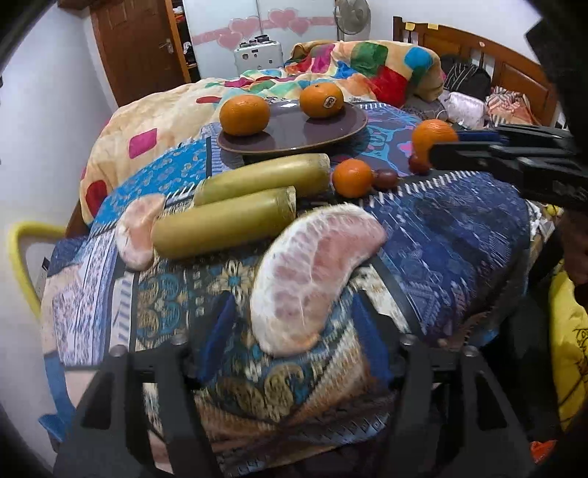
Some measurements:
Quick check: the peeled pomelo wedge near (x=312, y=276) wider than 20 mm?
yes
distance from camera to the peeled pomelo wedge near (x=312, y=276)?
The depth is 12.3 cm.
